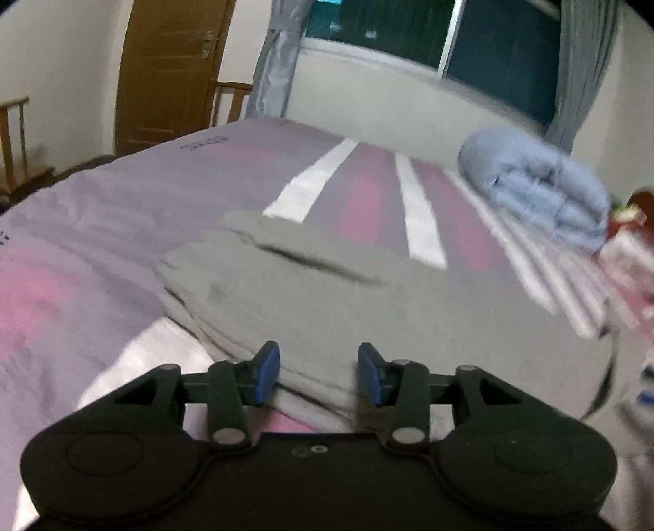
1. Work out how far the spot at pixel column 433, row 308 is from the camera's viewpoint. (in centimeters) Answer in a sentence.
The spot at pixel column 433, row 308 sits 23.7 cm from the camera.
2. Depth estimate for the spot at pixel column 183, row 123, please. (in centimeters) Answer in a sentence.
Seen from the camera, the spot at pixel column 183, row 123 lies at a depth of 154.6 cm.
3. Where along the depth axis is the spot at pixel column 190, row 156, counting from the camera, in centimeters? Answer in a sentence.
From the viewpoint of this photo, the spot at pixel column 190, row 156 is 50.2 cm away.
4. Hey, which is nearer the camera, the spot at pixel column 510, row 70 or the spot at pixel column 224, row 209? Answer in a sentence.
Of the spot at pixel column 510, row 70 and the spot at pixel column 224, row 209, the shallower in depth is the spot at pixel column 224, row 209.
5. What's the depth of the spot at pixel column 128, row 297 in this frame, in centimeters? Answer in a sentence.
From the lens, the spot at pixel column 128, row 297 is about 20.6 cm away.
